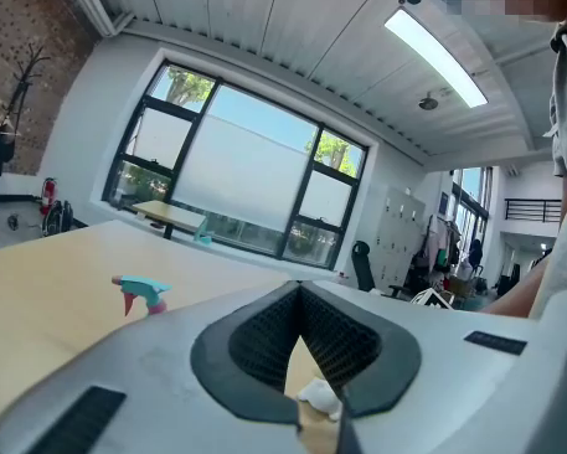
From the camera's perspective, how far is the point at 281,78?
195.1 cm

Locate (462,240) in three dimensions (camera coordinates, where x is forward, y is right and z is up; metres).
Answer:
(4.110, 5.037, -0.603)

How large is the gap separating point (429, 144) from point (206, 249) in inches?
148.38

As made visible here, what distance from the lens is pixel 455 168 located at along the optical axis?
2.322 meters

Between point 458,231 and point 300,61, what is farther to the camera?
point 458,231

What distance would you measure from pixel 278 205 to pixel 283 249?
25.95 inches

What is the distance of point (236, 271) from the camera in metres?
0.925

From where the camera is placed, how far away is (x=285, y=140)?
100.15 inches

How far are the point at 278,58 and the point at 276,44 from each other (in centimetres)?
25.1

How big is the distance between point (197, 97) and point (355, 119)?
2.318 metres

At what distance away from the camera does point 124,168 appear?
209.3 cm

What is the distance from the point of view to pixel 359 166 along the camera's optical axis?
288.1 cm

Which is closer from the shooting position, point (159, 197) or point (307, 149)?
point (159, 197)

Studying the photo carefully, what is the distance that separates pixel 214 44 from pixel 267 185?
6.810 feet

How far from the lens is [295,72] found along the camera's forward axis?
1951 mm

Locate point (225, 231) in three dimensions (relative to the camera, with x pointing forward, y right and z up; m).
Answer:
(2.594, -0.811, -0.073)

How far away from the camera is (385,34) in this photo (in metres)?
0.976

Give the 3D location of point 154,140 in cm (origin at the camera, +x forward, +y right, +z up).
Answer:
(212.1, -179.5, 110.2)

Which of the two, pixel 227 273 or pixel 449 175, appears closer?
pixel 227 273

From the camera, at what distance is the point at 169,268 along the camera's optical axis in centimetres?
65.8

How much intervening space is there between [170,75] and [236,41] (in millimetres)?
1102

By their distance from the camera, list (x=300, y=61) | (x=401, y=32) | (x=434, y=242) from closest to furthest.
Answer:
(x=401, y=32), (x=300, y=61), (x=434, y=242)

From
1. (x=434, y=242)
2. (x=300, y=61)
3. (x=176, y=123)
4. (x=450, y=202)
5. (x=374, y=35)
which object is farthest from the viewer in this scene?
(x=450, y=202)
